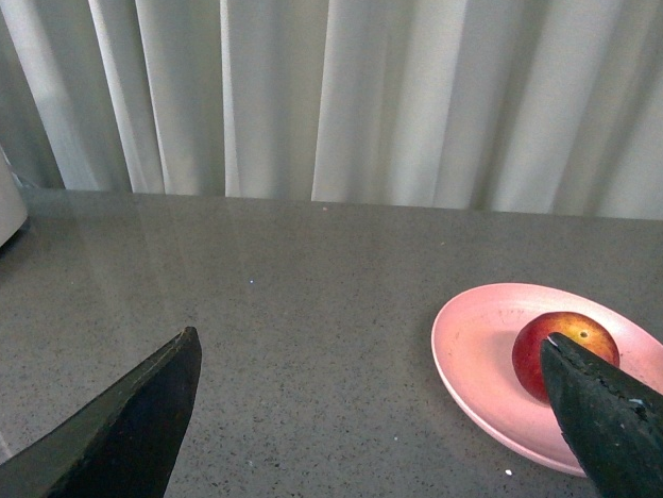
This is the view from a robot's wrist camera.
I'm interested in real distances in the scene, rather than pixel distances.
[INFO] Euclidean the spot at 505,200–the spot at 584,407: 68cm
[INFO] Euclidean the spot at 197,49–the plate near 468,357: 57cm
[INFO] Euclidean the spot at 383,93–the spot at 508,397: 47cm
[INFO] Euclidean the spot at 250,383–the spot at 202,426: 6cm
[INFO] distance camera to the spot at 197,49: 63cm
